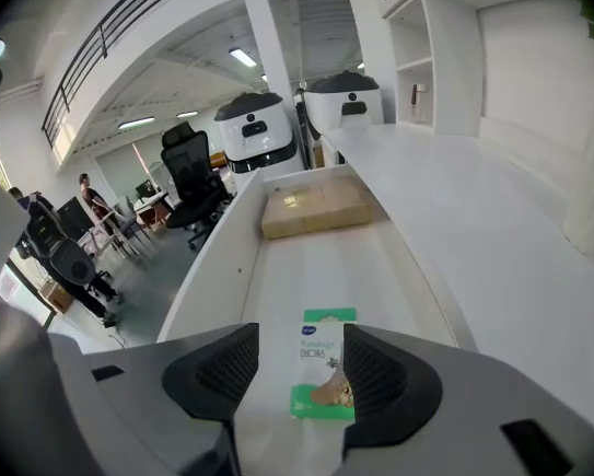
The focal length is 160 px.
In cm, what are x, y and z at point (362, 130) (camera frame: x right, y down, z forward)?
(25.4, -42.6, 56.7)

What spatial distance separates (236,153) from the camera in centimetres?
107.3

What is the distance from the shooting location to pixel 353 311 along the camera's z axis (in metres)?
0.20

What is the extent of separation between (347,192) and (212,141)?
18.805 feet

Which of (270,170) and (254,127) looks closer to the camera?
(254,127)

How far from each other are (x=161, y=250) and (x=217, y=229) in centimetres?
239.1

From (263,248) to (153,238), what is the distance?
9.973 ft

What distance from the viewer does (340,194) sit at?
34.6cm

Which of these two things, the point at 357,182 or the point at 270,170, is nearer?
the point at 357,182

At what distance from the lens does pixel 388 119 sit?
99.7 centimetres

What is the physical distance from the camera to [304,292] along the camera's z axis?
0.792ft

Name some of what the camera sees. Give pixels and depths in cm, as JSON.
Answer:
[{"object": "flat tan cardboard box", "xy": [317, 208], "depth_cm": 32.6}, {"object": "small green-and-white packet", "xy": [324, 346], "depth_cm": 16.1}]

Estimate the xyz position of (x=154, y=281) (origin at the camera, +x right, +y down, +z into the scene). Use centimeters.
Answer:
(-149.7, 44.1, 141.9)

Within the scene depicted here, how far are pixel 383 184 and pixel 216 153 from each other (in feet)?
18.89

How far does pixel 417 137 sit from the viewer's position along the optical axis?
15.03 inches

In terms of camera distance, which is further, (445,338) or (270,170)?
(270,170)

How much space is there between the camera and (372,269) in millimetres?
239

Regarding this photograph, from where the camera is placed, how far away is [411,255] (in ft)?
0.77
